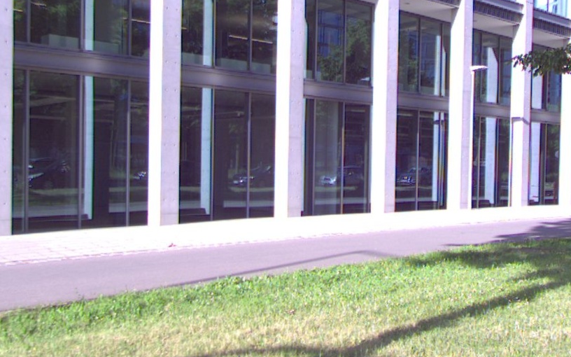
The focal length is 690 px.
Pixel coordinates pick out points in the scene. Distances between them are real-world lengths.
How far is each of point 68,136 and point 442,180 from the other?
16.4 metres

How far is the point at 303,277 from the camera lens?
30.7ft

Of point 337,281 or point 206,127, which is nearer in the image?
point 337,281

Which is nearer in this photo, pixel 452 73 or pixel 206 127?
pixel 206 127

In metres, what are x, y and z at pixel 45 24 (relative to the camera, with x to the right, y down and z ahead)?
(-9.92, -6.11, 28.76)

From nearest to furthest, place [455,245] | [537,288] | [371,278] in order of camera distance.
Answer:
[537,288] < [371,278] < [455,245]

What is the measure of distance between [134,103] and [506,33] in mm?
16797

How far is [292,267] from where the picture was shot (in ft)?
34.1

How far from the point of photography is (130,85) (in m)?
17.2

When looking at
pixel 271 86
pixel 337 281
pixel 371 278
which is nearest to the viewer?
pixel 337 281

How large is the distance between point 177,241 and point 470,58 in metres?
13.7

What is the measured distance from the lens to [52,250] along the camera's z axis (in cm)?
1147

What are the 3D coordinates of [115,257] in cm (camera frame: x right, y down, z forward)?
(-269, 120, 1107)

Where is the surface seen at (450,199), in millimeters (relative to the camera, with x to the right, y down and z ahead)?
(5526, 673, 23144)

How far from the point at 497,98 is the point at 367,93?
759cm

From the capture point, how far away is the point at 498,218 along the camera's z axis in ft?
61.8

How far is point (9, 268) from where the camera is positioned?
9812 mm

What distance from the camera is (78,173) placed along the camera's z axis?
19706mm

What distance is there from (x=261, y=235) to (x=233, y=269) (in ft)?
12.7

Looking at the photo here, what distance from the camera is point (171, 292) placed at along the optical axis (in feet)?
27.6

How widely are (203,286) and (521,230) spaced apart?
9.82 meters

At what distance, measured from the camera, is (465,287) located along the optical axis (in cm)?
802
